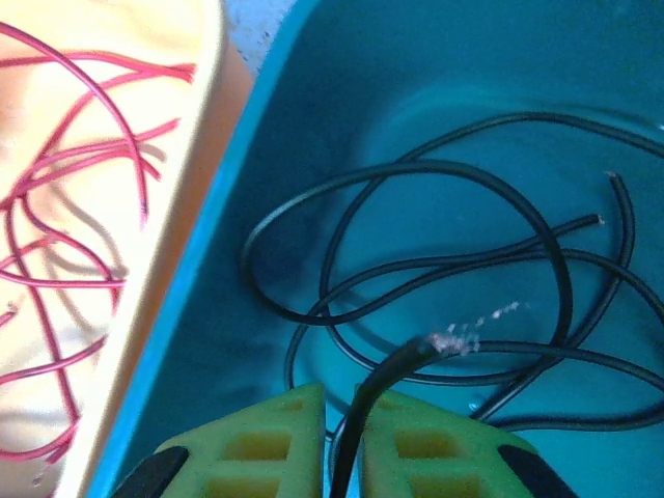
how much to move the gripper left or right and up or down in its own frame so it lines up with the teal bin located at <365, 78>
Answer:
right: 0.9 cm / up: 6.5 cm
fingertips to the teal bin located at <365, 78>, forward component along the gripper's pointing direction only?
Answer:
7.7 cm
